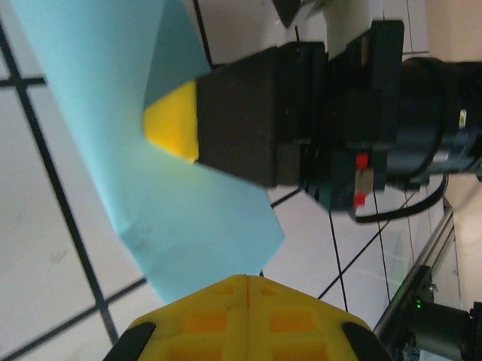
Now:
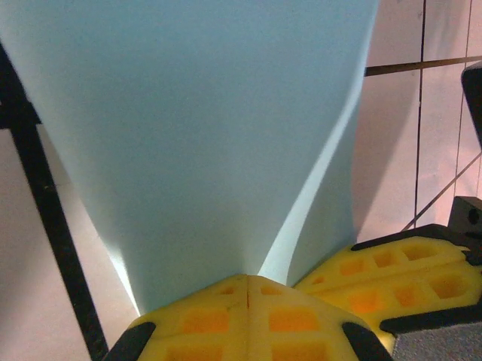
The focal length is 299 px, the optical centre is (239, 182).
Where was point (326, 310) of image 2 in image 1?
on the gripper
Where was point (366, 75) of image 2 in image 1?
hidden
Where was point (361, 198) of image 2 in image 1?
hidden
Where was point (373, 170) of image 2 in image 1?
hidden
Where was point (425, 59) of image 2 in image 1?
hidden
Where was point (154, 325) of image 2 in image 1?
on the gripper
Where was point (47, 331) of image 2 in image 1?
[37, 190]
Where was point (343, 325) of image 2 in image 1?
on the gripper
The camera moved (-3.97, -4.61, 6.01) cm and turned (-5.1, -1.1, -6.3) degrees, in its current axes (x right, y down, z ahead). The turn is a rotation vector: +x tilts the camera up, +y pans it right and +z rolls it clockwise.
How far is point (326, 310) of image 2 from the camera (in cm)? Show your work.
In image 1: it moves with the camera, so can't triangulate
Depth by eye ≈ 6.9 cm
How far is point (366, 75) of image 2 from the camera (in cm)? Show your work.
In image 1: hidden, so can't triangulate
Depth by eye ≈ 13.2 cm
